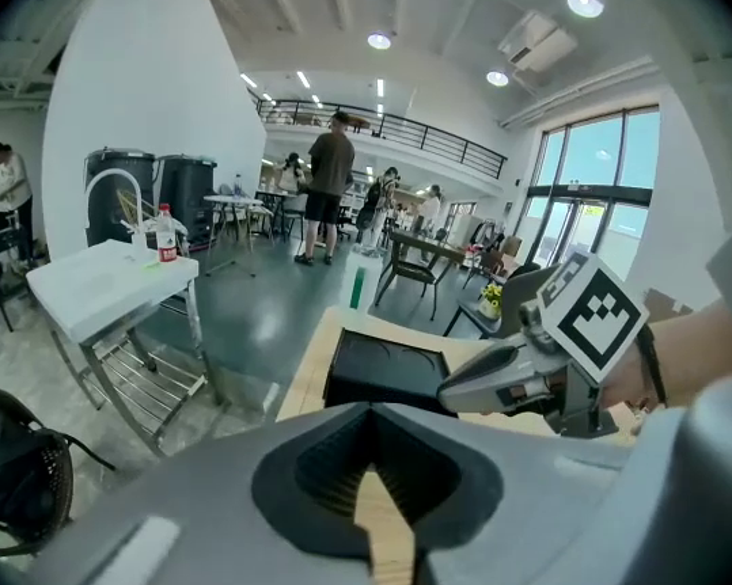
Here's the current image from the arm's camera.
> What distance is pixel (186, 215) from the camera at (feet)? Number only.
5.5
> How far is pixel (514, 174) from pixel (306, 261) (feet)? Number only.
20.1
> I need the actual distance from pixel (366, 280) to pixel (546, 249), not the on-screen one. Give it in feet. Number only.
16.9
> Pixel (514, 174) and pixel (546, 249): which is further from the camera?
pixel (514, 174)
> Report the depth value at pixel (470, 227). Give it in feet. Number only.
19.5
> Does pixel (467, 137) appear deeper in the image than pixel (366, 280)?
Yes
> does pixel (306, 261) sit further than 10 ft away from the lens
No
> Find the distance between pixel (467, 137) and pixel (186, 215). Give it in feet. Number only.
22.9
